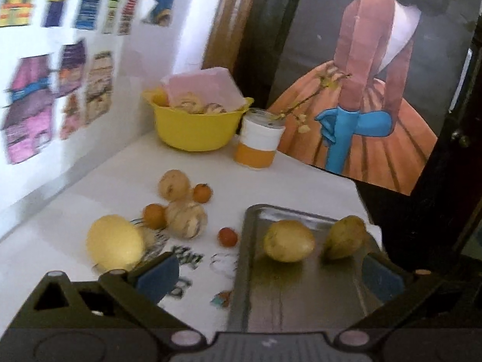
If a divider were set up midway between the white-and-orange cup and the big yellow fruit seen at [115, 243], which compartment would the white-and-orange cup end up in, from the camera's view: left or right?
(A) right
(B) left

(A) right

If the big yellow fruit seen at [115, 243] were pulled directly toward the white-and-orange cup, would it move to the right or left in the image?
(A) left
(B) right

(B) right

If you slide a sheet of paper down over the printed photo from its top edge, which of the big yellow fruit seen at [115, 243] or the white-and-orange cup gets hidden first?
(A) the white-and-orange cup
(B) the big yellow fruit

(A) the white-and-orange cup

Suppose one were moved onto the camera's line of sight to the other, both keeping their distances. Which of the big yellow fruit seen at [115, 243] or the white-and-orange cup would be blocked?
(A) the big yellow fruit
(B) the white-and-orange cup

(B) the white-and-orange cup

